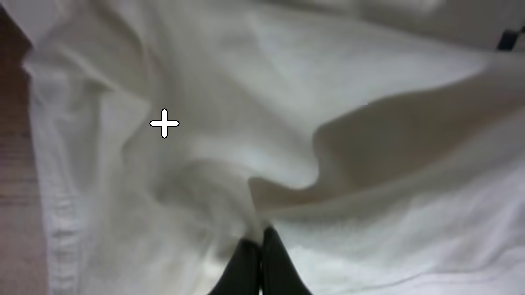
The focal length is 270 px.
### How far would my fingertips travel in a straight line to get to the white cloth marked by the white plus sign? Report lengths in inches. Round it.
2 inches

